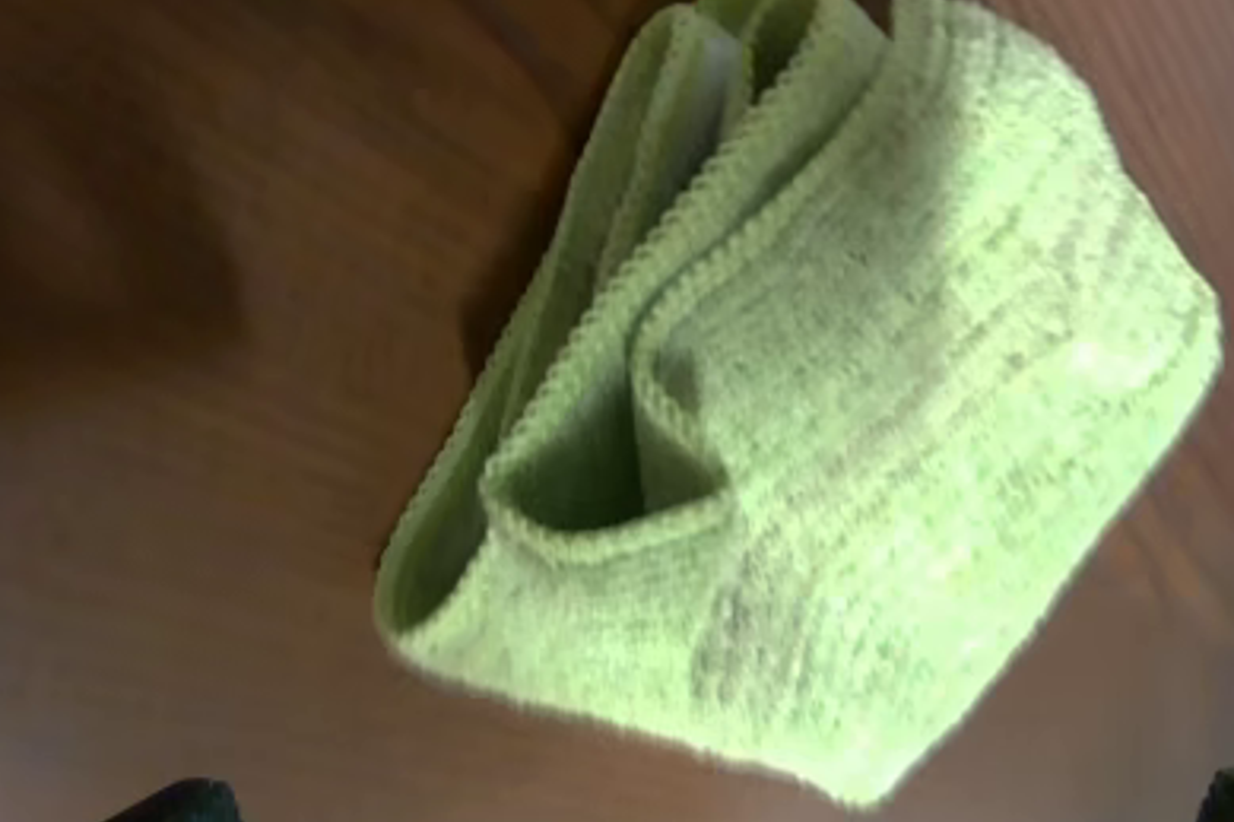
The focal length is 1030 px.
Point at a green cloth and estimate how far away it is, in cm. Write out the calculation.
Pixel: (842, 388)
Endpoints: (666, 738), (1010, 26)
Size in the image = √((1010 - 666)² + (738 - 26)²) = 791 px
Physical size ≈ 12.3 cm
Distance = focal length · physical size / size in the image = 1030 · 12.3 / 791 = 16.0 cm
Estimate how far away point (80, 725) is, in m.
0.139
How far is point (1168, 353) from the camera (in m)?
0.195
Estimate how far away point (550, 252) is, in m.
0.157
